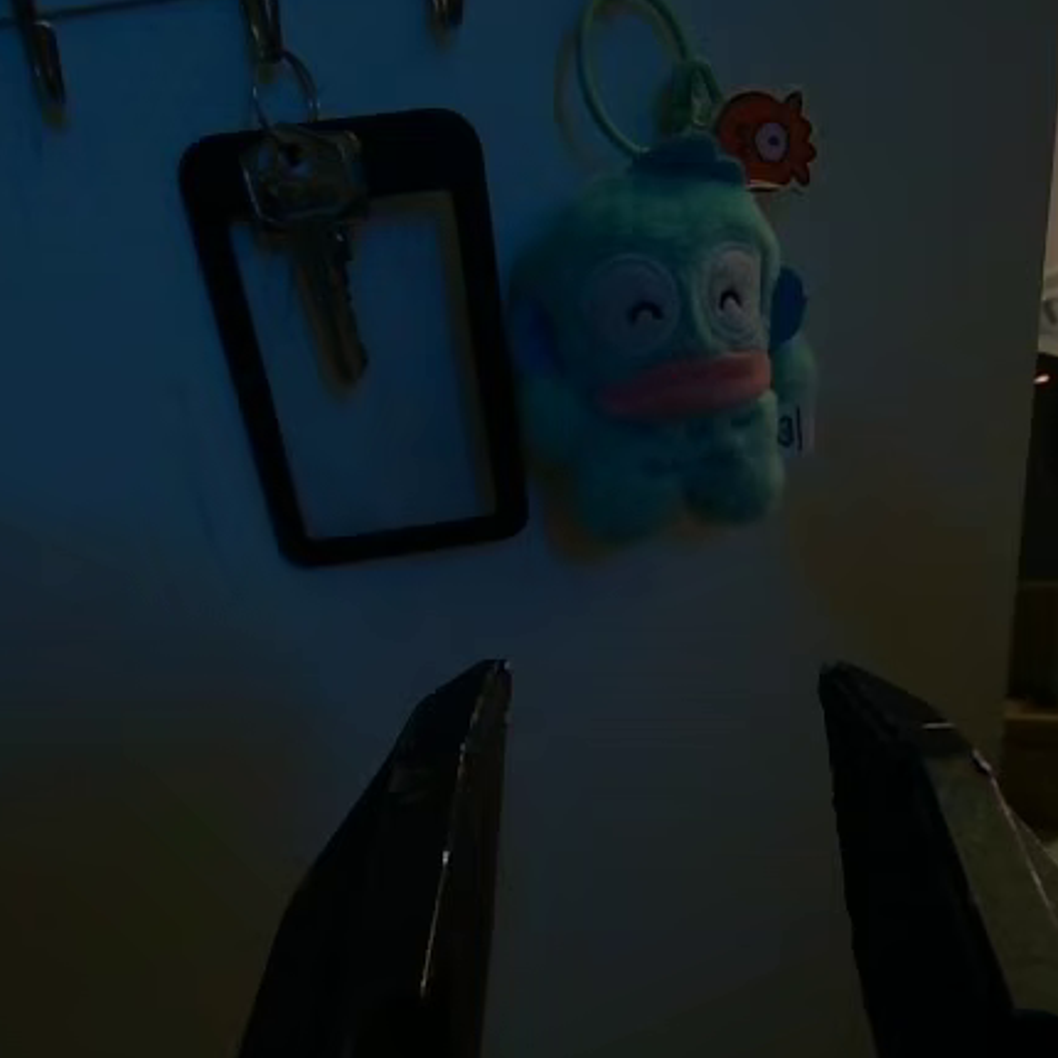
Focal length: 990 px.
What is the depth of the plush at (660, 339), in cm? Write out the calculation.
True size ≈ 8.9 cm
Edges: (632, 162), (688, 509)
Apparent size = √((688 − 632)² + (509 − 162)²) = 351 px
Depth = focal length × true size / apparent size = 990 × 8.9 / 351 = 25.1 cm
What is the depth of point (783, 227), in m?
0.280
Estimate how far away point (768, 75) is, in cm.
26.0
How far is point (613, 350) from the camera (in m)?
0.240
